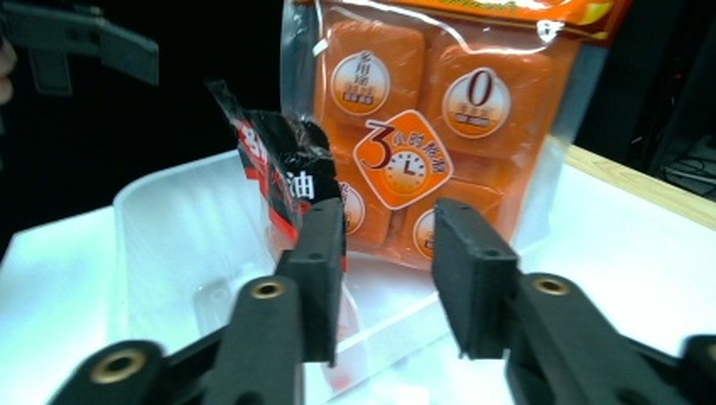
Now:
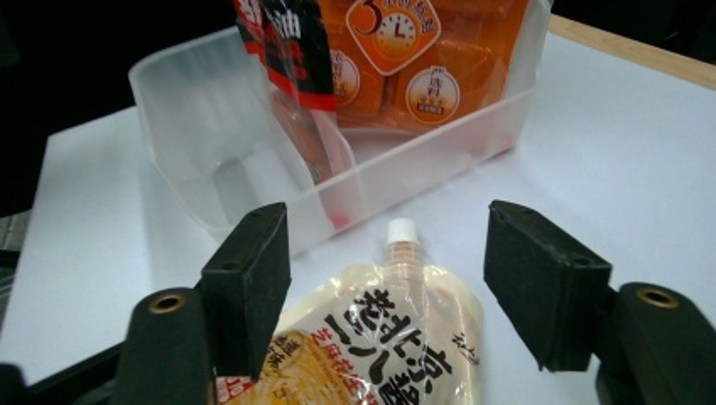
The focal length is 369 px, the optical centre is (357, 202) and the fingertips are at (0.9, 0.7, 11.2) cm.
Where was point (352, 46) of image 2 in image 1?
[358, 178]
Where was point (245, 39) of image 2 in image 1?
[246, 165]
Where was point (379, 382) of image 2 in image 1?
out of view
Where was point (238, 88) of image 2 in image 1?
[232, 208]
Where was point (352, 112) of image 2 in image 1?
[354, 241]
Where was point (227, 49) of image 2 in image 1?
[224, 171]
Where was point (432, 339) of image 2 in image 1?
out of view
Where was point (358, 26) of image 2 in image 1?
[366, 159]
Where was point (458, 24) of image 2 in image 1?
[471, 167]
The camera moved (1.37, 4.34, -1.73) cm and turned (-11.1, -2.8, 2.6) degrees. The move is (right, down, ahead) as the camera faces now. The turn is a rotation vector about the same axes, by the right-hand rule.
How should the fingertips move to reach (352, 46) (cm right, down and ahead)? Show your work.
Match in image 1: (358, 178)
Lens distortion: small
With the camera's turn undone = (358, 178) rotated by (11.1, 2.8, -2.6) degrees = (374, 104)
Disparity in y = 104 - 46 = 58 px
Pixels from centre = 104 - 202 = -98 px
Depth = (focal length * move down - pixels from centre * move ahead) / disparity = (369 * 4.34 - (-98) * (-1.73)) / 58 = (1601.46 - 169.54) / 58 = 1431.92 / 58 = 24.7 cm
Right of the camera = (x - centre x) * depth / focal length = (352 - 357) * 24.7 / 369 = -0.3 cm
Down from the camera = (y - centre y) * depth / focal length = (46 - 202) * 24.7 / 369 = -10.4 cm
From the fingertips = (right, down, depth) - fingertips = (-0.3, -10.4, 24.7) - (0.9, 0.7, 11.2) = (-1.2, -11.1, 13.5) cm
Between the fingers? no
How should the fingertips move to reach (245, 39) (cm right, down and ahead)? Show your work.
Match in image 1: (246, 165)
Lens distortion: small
With the camera's turn undone = (246, 165) rotated by (11.1, 2.8, -2.6) degrees = (258, 96)
Disparity in y = 96 - 39 = 57 px
Pixels from centre = 96 - 202 = -106 px
Depth = (focal length * move down - pixels from centre * move ahead) / disparity = (369 * 4.34 - (-106) * (-1.73)) / 57 = (1601.46 - 183.38) / 57 = 1418.08 / 57 = 24.9 cm
Right of the camera = (x - centre x) * depth / focal length = (245 - 357) * 24.9 / 369 = -7.6 cm
Down from the camera = (y - centre y) * depth / focal length = (39 - 202) * 24.9 / 369 = -11.0 cm
From the fingertips = (right, down, depth) - fingertips = (-7.6, -11.0, 24.9) - (0.9, 0.7, 11.2) = (-8.5, -11.7, 13.7) cm
Between the fingers? no
